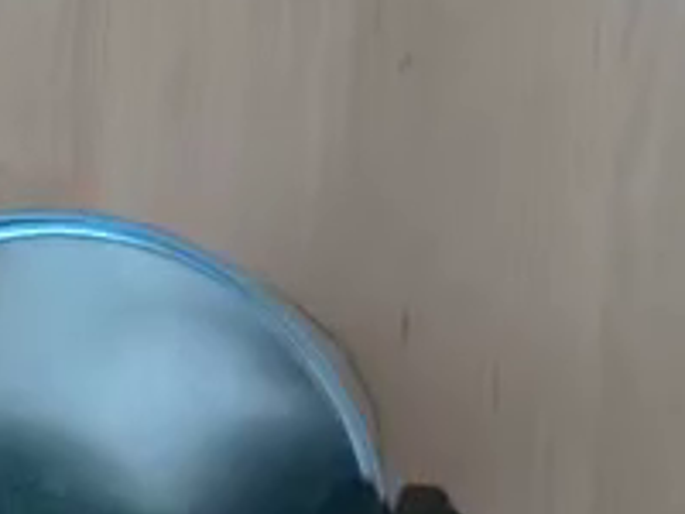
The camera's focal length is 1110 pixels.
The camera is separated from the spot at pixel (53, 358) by 12.2 cm.
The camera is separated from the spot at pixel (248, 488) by 12.0 cm.
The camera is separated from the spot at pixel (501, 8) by 18.8 cm.
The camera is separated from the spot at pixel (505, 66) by 18.8 cm.
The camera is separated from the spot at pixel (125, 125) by 19.5 cm.
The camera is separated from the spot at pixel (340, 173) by 19.0 cm.
